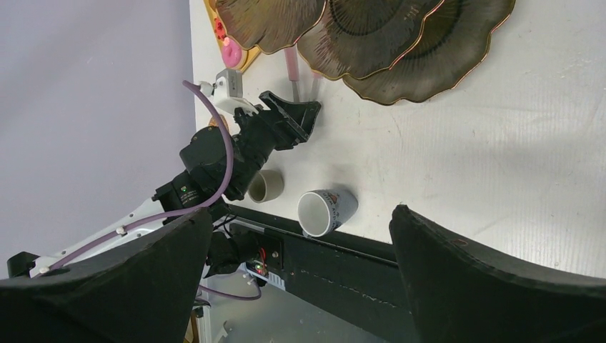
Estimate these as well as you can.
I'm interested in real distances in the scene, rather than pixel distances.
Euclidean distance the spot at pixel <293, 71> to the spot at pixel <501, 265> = 56.2 centimetres
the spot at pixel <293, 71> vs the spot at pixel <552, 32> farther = the spot at pixel <293, 71>
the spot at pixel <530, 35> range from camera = 33.2 centimetres
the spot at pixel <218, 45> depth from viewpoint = 75.4 centimetres
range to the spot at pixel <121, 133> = 79.7 centimetres
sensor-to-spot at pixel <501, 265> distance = 7.6 centimetres
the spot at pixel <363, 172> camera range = 50.1 centimetres
